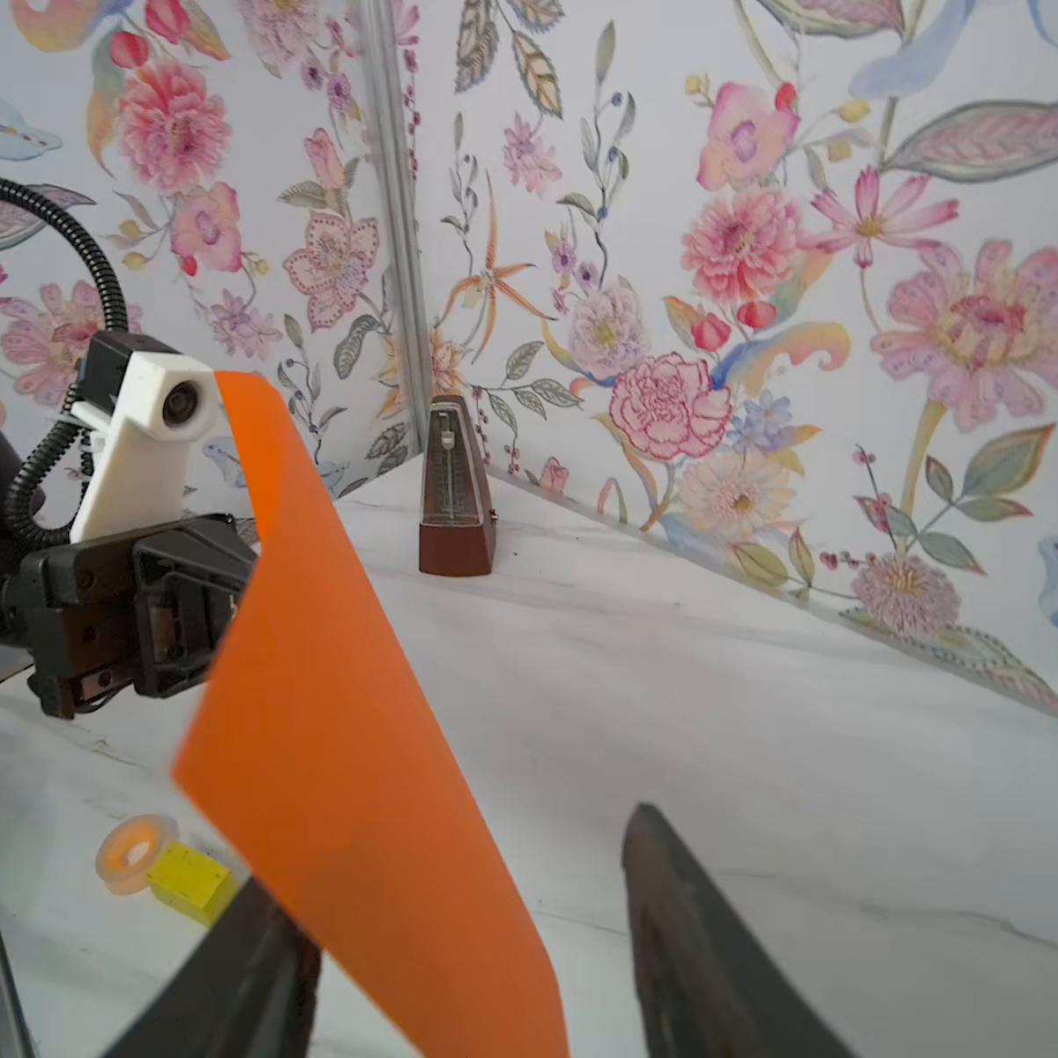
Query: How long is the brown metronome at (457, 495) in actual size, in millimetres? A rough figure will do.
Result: 206
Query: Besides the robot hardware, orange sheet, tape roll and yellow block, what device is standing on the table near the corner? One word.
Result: Metronome
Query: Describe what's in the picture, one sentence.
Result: A robot arm with a small camera holds an orange sheet over a white marbled table with a metronome, a roll of tape and a yellow block, in front of flowery walls.
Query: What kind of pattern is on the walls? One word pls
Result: Floral
